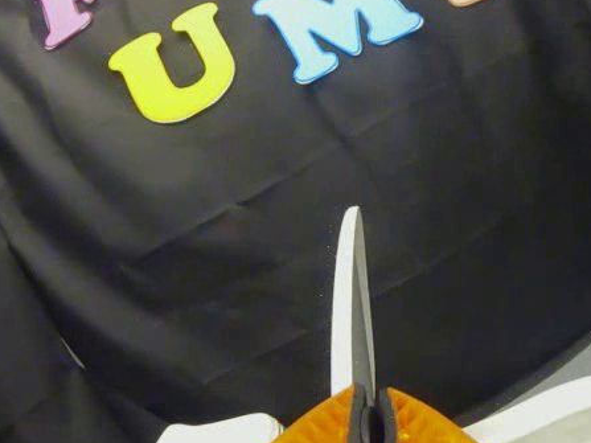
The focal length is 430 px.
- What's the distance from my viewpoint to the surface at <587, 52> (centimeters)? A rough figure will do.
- 89cm
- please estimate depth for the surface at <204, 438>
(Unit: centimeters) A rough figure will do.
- 49cm
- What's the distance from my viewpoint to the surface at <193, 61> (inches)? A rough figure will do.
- 37in
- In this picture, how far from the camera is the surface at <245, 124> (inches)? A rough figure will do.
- 37in
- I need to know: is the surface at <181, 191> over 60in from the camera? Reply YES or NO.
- NO
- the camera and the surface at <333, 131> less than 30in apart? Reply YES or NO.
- NO
